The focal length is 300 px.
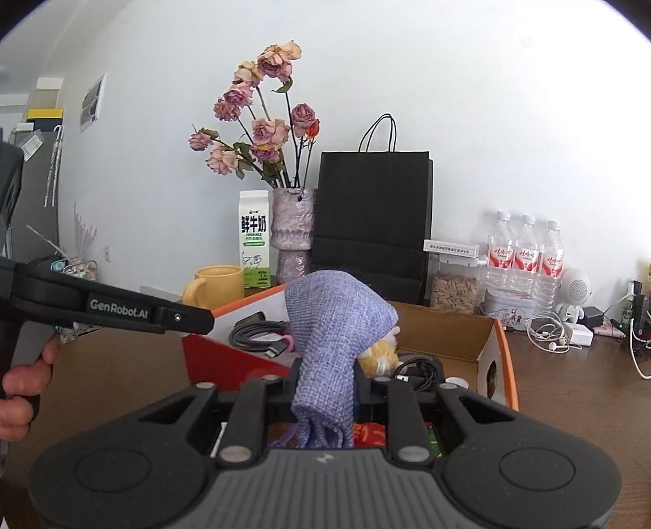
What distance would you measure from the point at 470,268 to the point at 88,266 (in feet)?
6.214

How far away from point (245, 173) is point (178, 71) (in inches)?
26.34

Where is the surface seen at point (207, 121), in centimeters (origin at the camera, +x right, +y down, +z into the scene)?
(-41.5, -60.3, 87.2)

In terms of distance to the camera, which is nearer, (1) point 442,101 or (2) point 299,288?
(2) point 299,288

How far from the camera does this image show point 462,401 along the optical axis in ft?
0.263

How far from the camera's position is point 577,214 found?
0.499m

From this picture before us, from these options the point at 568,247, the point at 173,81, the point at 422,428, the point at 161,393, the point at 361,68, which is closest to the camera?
the point at 422,428

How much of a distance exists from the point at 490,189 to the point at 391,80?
14.32 inches

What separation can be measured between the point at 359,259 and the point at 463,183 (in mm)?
303

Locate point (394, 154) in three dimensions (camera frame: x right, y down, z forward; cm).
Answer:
(14.0, -29.0, 56.9)

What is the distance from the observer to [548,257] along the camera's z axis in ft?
1.705

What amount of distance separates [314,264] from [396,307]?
32.0 cm

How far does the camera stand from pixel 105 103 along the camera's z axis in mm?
1171

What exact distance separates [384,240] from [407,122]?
0.310 meters

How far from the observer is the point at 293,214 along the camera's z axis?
0.680 m

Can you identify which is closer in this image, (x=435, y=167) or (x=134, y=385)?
(x=134, y=385)

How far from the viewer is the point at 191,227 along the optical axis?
39.52 inches

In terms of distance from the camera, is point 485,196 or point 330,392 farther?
point 485,196

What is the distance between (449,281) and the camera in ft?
1.851

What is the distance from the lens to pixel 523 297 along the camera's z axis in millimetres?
513

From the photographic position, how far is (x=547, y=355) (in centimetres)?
40.2

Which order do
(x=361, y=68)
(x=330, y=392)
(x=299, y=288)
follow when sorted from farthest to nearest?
(x=361, y=68) > (x=299, y=288) > (x=330, y=392)

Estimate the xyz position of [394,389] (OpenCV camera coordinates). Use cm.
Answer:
(2.1, 2.9, 8.8)
